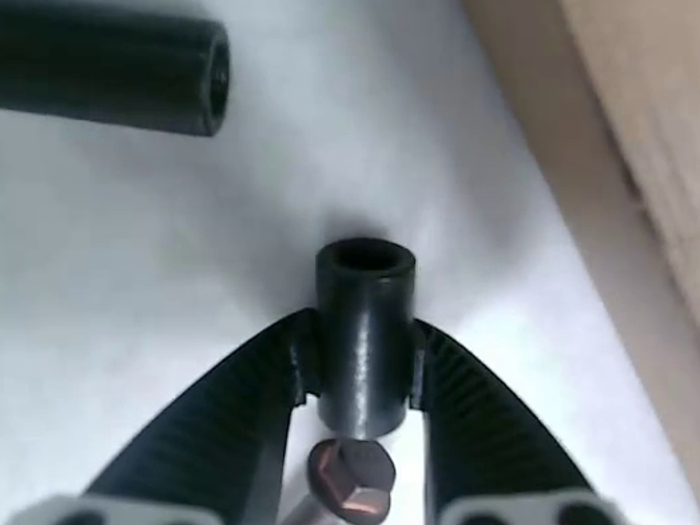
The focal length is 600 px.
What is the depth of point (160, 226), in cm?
10.6
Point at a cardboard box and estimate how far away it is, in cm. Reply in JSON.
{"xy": [568, 183], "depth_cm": 9.7}
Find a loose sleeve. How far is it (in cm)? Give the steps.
Pixel: (98, 62)
Edges: (88, 120), (105, 5)
Span in the image = √((105 − 88)² + (120 − 5)²) = 116 px
True span ≈ 1.6 cm
Distance = focal length × true span / span in the image = 600 × 1.6 / 116 = 8.3 cm
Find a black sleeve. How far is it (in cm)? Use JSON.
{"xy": [365, 290], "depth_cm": 10.2}
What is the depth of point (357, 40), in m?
0.10
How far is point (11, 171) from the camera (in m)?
0.10
